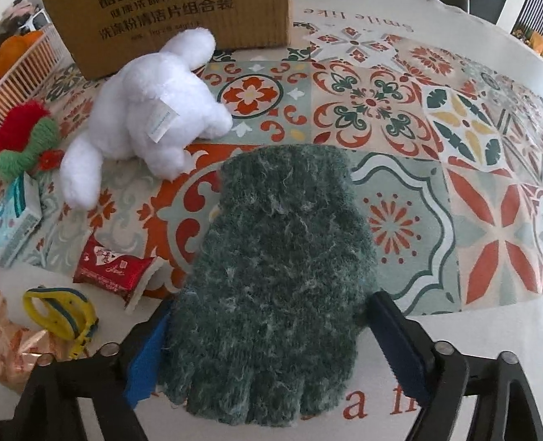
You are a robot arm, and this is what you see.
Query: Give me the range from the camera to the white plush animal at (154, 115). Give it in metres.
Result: around 0.109 m
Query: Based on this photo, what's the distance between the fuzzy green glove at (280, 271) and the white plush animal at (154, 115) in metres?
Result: around 0.093 m
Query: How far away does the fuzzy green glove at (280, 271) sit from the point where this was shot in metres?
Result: around 0.101 m
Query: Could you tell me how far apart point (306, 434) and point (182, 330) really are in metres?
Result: around 0.083 m
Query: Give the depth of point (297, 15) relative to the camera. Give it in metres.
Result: around 0.236 m
